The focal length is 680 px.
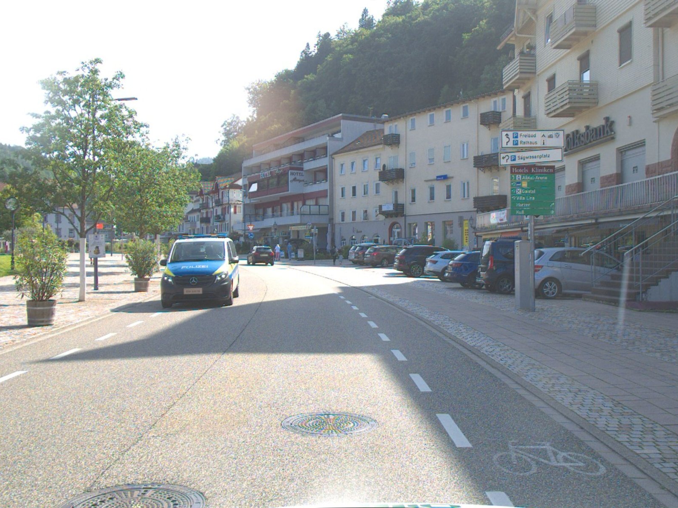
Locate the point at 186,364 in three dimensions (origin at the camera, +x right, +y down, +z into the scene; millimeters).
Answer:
(-2045, 1412, 9302)

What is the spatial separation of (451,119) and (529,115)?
2900 centimetres

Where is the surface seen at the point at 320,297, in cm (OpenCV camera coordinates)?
(-61, 137, 2256)

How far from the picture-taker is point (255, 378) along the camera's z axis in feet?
27.1

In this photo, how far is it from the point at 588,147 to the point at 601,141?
0.97 m

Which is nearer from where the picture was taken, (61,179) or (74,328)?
(74,328)

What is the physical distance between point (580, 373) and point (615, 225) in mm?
16794

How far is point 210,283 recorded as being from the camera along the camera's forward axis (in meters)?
19.1

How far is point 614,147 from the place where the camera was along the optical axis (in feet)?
95.7

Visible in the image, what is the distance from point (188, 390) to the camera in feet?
24.8

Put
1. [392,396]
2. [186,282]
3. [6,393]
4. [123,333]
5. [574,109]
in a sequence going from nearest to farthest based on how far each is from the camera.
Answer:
[392,396] → [6,393] → [123,333] → [186,282] → [574,109]

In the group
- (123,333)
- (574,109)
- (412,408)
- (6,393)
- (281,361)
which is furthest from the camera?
(574,109)

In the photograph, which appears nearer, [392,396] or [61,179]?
[392,396]

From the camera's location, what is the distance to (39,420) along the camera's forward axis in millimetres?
6400

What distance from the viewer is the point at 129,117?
2213 cm

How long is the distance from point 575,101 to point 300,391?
26.6m

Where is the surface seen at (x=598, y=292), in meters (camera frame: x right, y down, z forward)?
(7.41, 1.04, 19.26)

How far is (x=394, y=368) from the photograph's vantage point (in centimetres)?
890

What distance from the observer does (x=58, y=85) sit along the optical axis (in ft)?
68.0

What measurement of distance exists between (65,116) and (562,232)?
19.6m

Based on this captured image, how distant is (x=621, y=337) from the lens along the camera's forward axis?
1170cm

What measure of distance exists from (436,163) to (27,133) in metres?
52.9
